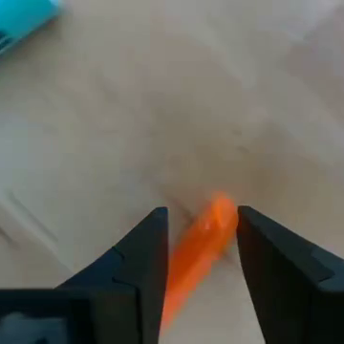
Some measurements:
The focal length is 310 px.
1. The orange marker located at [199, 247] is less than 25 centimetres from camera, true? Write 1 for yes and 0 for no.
1
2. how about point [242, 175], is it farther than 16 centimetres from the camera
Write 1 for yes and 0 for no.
0
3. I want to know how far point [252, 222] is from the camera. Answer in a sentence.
I'd say 9.1 centimetres.
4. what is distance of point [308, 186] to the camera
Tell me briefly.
Close to 10.3 centimetres.
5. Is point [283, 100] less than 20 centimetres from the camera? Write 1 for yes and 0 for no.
1
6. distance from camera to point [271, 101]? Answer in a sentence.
The camera is 10.0 centimetres from point [271, 101].
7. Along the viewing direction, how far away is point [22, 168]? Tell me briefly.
Roughly 10.8 centimetres.
